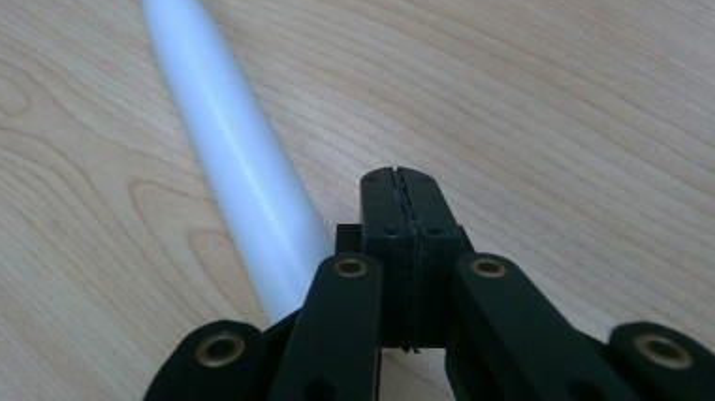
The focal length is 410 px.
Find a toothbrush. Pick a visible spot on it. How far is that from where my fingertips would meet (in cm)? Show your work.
Where the fingertips would meet: pixel (392, 198), depth ~ 11.2 cm
Toothbrush: pixel (230, 151), depth ~ 12.7 cm
Forward = object depth - fingertip depth = 12.7 - 11.2 = 1.5 cm
Right of the fingertips ~ -4.9 cm
Down from the fingertips ~ -1.4 cm
Distance = sqrt(forward**2 + right**2 + down**2) = sqrt(1.5**2 + (-4.9)**2 + (-1.4)**2) = 5.3 cm
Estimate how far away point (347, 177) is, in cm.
13.9
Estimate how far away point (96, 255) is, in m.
0.130
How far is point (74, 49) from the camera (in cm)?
15.9
